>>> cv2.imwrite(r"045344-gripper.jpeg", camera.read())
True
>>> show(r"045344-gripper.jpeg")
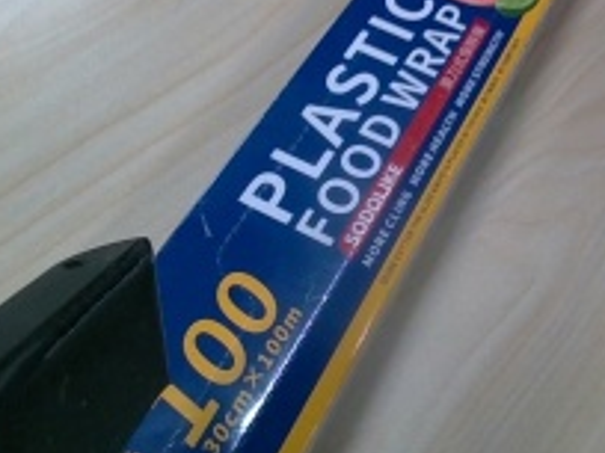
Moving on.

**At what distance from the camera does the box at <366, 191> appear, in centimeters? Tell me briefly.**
The box at <366, 191> is at a depth of 15.7 cm.

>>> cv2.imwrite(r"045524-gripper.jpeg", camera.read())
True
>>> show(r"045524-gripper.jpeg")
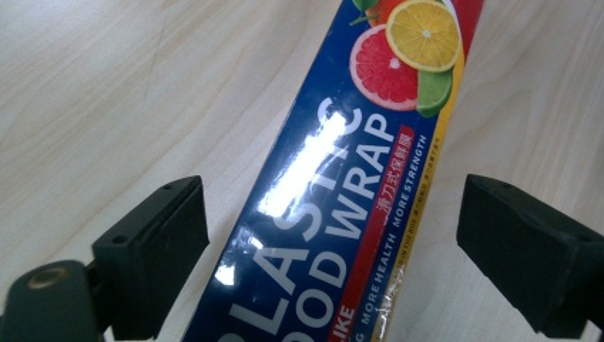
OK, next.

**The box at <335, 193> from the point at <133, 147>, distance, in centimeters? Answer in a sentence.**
Going straight from the box at <335, 193> to the point at <133, 147> covers 9.9 cm.

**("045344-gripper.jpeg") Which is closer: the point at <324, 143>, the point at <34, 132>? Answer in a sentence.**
Between the point at <324, 143> and the point at <34, 132>, the lens is nearest to the point at <324, 143>.

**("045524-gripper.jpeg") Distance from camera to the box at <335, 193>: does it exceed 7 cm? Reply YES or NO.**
YES

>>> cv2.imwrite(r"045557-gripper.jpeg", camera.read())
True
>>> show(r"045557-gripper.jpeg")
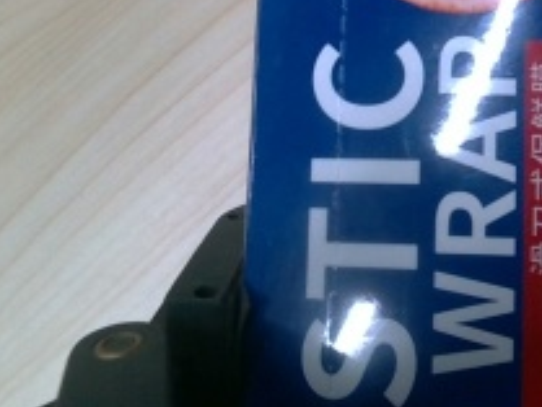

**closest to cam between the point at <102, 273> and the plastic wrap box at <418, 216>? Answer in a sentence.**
Of the two, the point at <102, 273> and the plastic wrap box at <418, 216>, the one nearest the camera is the plastic wrap box at <418, 216>.

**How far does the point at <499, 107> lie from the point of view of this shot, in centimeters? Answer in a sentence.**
Seen from the camera, the point at <499, 107> lies at a depth of 6.6 cm.

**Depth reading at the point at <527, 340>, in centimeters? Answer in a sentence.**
The range from the camera to the point at <527, 340> is 6.3 cm.

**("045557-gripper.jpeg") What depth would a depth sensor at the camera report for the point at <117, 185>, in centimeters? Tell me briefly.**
The camera depth at the point at <117, 185> is 22.0 cm.

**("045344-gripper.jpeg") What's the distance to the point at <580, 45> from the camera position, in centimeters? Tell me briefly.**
The depth of the point at <580, 45> is 24.5 cm.

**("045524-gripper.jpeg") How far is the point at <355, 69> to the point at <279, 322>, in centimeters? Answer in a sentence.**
From the point at <355, 69> to the point at <279, 322> it is 7.9 cm.

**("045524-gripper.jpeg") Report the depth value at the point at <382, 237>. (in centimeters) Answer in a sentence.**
Relative to the camera, the point at <382, 237> sits at a depth of 8.8 cm.

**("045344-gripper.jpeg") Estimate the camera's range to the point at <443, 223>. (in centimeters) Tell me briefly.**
The depth of the point at <443, 223> is 21.2 cm.

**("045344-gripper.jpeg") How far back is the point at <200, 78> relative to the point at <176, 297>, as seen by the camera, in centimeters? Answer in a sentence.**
Relative to the camera, the point at <200, 78> is deeper than the point at <176, 297> by 8.5 cm.

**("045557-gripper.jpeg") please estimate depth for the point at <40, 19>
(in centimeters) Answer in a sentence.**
The distance between the lens and the point at <40, 19> is 22.6 cm.

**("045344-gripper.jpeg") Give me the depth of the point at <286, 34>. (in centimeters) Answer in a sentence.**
The point at <286, 34> appears at a camera distance of 24.1 cm.

